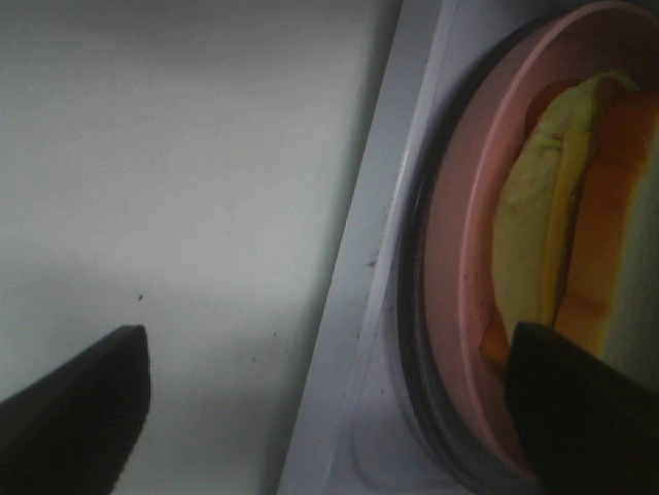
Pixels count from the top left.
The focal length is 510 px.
Of the spot at (x=569, y=435) and the sandwich seen at (x=557, y=236), which sits deeper in the scene?
sandwich seen at (x=557, y=236)
How far does the camera sit from the round pink plate seen at (x=452, y=258)? [inches] Leave out the unit.
7.2
Which one is more distant from the lens: the spot at (x=424, y=239) or the spot at (x=85, y=468)?
spot at (x=424, y=239)
Is it more than 4 inches from the camera to the spot at (x=253, y=353)?
Yes
Tell me: the spot at (x=647, y=45) or the spot at (x=489, y=81), which is nearer the camera?
spot at (x=489, y=81)
Compute the depth of the spot at (x=119, y=322) in camera coordinates. [inches] Leave out the unit.
7.8
